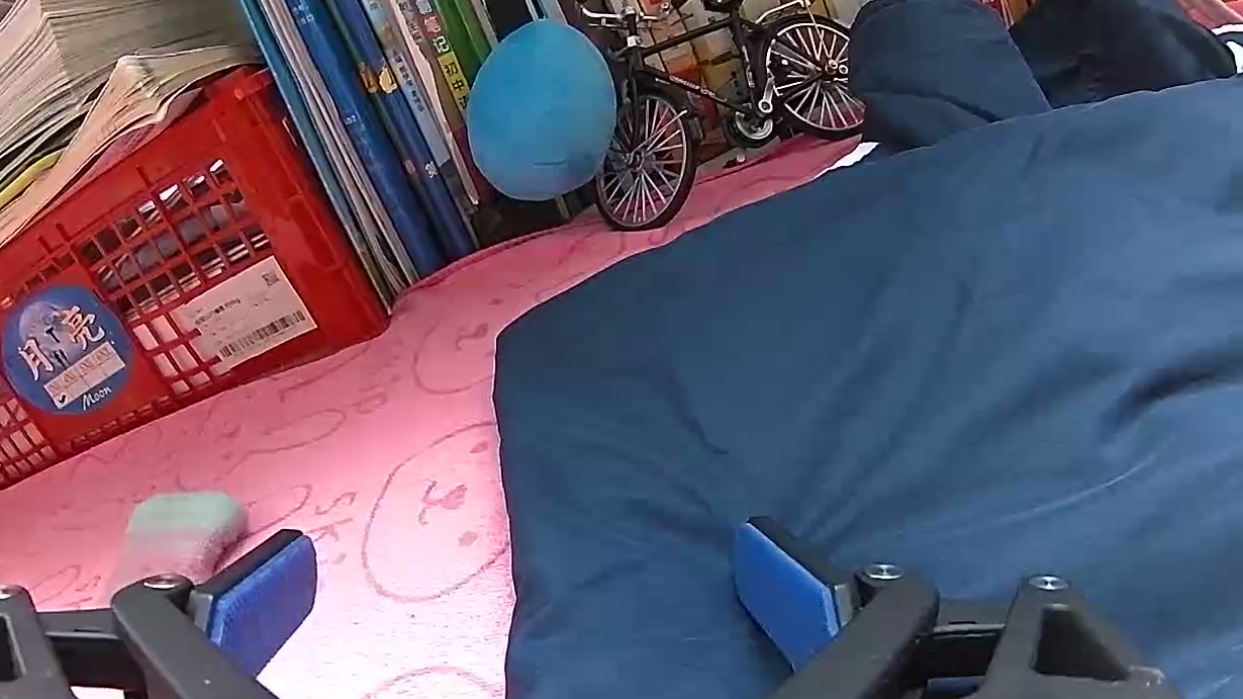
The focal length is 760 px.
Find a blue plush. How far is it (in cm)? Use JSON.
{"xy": [541, 113], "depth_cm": 29.3}
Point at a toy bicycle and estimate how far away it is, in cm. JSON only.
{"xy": [787, 77], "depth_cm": 32.0}
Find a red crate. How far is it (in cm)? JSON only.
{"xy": [119, 273], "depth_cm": 33.8}
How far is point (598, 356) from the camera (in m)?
0.209
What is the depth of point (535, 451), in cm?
19.4
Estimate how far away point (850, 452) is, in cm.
14.7
